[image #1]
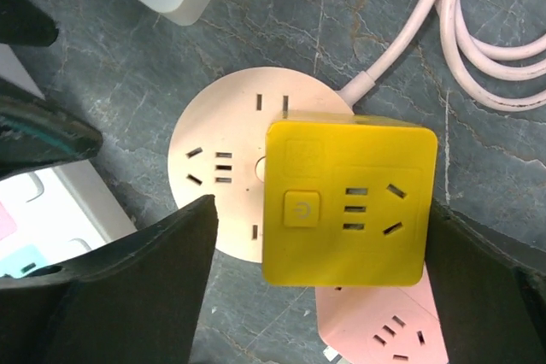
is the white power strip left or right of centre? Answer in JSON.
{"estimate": "left"}
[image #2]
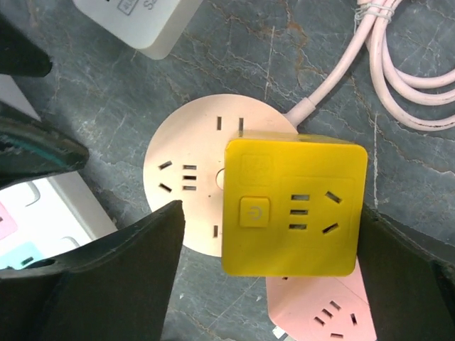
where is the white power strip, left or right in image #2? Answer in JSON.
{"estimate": "left"}
